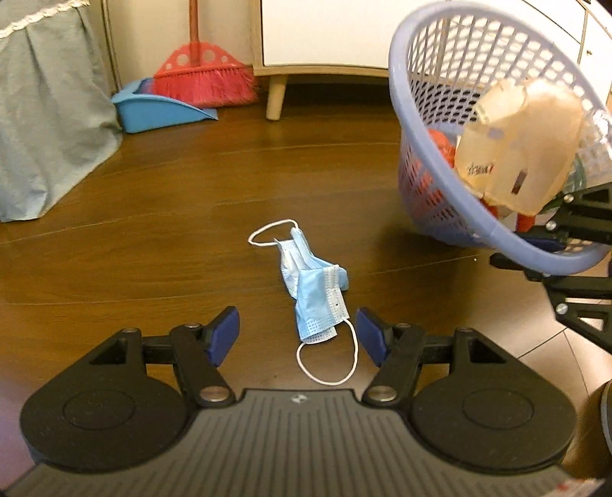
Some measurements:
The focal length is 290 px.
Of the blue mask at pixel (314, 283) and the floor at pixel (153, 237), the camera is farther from the floor.
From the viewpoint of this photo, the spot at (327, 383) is 21 cm away.
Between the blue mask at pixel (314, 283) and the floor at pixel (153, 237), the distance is 21 cm.
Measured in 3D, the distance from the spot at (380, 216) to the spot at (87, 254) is 38 cm.
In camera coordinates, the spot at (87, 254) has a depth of 29 cm.
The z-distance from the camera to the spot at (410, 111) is 15 cm.
